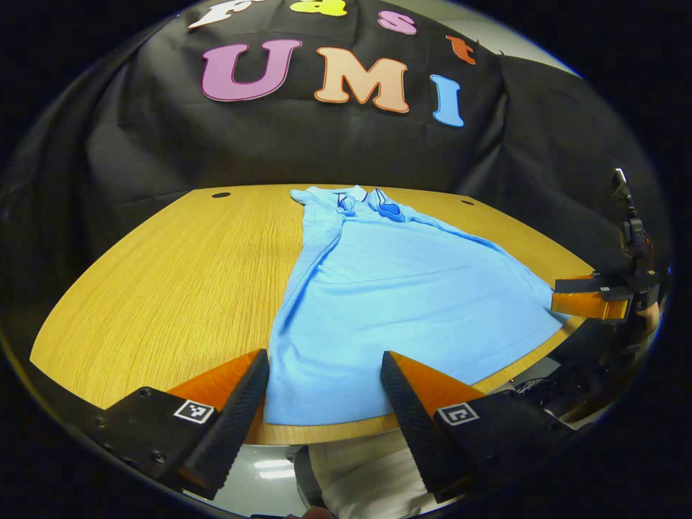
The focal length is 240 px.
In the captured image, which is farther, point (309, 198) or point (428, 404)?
point (309, 198)

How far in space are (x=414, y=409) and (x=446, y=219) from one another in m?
0.495

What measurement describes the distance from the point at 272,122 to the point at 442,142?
611 millimetres

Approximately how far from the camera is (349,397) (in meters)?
0.127

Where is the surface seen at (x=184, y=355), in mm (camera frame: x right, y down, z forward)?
(-124, 85, 132)

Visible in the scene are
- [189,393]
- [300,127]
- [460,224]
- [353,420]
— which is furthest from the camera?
[300,127]

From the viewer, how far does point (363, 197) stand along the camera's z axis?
586 millimetres

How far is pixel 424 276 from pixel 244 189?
59.5 cm

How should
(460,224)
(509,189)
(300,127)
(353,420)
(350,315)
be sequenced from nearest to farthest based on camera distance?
(353,420) < (350,315) < (460,224) < (300,127) < (509,189)

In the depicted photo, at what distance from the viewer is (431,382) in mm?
102

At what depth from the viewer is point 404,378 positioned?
4.30 inches

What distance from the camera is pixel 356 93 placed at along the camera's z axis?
0.550 meters

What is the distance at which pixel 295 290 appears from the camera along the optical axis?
0.690 feet

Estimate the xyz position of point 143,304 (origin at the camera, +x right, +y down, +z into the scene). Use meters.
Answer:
(-0.208, 0.052, 0.166)

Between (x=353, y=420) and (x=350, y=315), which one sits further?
(x=350, y=315)

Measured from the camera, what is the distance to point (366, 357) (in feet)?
0.524

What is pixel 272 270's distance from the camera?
0.255 meters

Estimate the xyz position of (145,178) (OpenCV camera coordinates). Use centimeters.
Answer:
(-63.8, -31.0, 48.9)

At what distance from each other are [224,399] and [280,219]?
0.370 meters

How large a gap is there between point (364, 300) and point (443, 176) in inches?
32.19

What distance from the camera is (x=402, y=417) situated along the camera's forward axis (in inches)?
3.62

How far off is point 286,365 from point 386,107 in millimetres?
821
